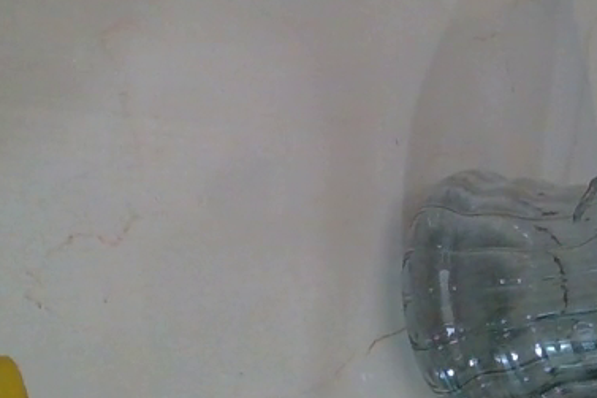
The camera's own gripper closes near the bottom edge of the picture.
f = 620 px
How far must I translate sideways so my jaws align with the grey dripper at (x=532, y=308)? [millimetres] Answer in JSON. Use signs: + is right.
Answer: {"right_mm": 67}
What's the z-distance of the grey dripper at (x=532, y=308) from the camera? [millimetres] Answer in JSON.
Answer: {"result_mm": 210}
